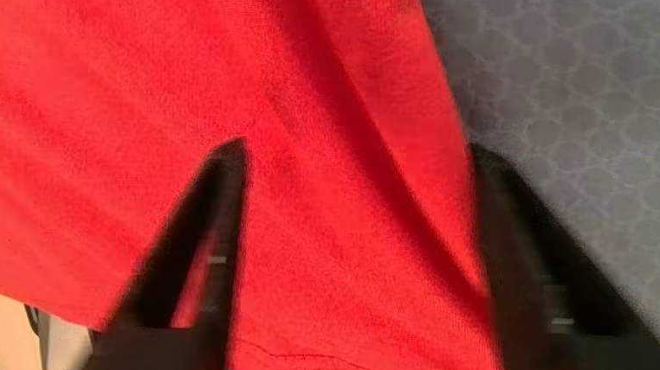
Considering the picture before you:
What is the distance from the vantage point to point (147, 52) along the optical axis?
12.6cm

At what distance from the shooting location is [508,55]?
0.361ft

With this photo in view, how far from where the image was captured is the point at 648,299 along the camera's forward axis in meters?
0.130

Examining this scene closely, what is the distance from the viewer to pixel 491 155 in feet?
0.386

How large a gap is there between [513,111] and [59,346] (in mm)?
792

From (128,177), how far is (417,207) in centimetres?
7.8

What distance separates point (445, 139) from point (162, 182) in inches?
3.00

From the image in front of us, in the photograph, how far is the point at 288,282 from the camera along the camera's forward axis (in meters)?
0.147

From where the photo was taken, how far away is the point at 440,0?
0.355ft

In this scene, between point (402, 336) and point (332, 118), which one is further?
point (402, 336)

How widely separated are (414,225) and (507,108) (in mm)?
32

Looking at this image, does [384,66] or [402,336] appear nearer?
[384,66]

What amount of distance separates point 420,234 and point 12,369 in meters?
1.468

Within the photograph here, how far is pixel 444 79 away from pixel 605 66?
0.099ft

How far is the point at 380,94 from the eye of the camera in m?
0.114

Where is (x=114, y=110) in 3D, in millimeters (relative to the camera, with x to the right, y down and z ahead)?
(-56, -19, 141)

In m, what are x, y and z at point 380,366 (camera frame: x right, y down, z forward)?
(0.014, 0.050, 0.157)

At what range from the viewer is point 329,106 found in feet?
0.382

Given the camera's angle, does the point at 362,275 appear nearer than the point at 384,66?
No

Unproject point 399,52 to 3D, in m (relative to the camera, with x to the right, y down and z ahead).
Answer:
(0.013, -0.026, 0.108)

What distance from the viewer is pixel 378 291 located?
139 millimetres
